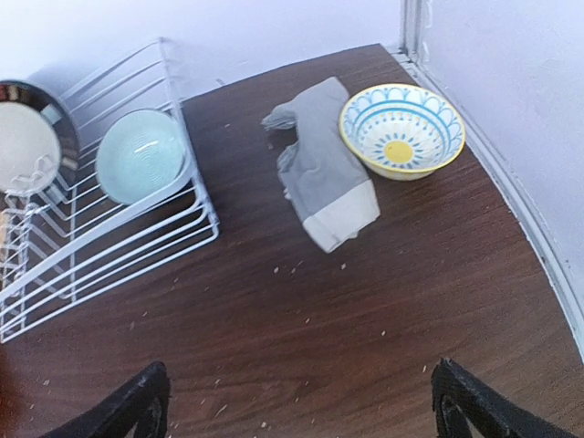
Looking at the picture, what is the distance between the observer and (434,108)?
0.962ft

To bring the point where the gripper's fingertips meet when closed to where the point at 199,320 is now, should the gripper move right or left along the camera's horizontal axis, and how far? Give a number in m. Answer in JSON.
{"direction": "left", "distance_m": 0.093}

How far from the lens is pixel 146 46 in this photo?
358mm

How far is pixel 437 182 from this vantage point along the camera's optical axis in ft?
0.986

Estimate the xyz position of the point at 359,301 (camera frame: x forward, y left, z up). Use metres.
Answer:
(0.258, -0.055, -0.073)

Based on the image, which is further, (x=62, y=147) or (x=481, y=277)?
(x=62, y=147)

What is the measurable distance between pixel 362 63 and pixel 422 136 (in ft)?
0.599

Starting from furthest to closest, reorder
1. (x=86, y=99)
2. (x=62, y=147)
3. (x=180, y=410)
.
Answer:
1. (x=86, y=99)
2. (x=62, y=147)
3. (x=180, y=410)

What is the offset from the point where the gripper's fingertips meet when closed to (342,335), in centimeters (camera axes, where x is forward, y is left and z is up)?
(15.4, -3.7, -4.5)

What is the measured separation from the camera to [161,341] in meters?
0.267

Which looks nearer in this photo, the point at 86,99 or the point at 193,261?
the point at 193,261

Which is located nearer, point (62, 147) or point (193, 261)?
point (193, 261)

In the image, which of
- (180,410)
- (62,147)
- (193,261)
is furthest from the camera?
(62,147)

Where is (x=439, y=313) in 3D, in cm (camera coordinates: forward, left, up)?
(23.9, -12.3, -8.3)

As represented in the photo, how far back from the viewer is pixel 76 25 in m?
0.291

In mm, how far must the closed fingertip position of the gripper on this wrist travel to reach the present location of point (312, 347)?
164

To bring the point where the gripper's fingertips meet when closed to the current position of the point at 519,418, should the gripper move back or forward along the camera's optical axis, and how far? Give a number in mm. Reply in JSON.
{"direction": "back", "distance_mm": 42}

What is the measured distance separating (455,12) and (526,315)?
0.387m

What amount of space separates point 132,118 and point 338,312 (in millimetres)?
301

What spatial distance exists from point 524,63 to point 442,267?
0.828ft

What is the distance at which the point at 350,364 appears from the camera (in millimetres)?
233

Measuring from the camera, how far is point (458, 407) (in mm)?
72

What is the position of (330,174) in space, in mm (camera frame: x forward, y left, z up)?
(285, -32, 39)

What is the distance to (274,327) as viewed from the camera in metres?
0.259

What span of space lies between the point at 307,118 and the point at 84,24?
339 millimetres

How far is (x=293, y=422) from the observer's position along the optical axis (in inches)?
8.50

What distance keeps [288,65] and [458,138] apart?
0.293m
